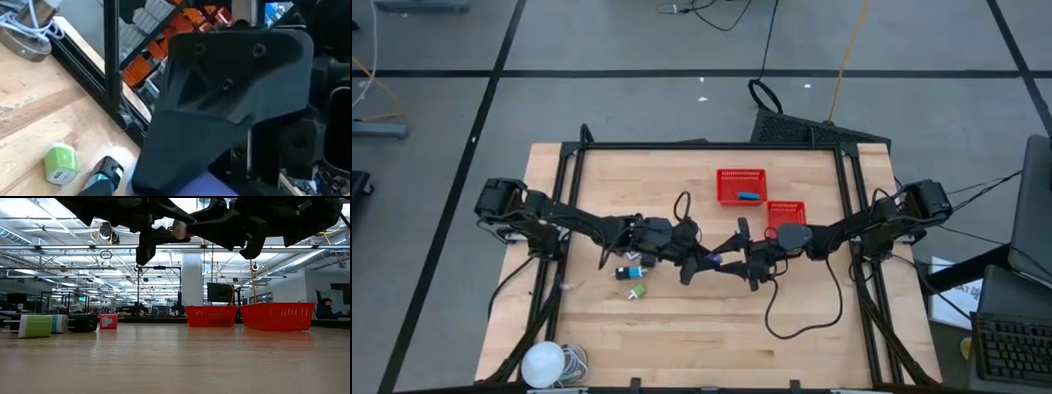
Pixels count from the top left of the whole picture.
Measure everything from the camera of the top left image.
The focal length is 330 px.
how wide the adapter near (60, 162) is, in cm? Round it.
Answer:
Roughly 4 cm.
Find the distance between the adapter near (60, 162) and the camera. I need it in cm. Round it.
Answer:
I'd estimate 34 cm.
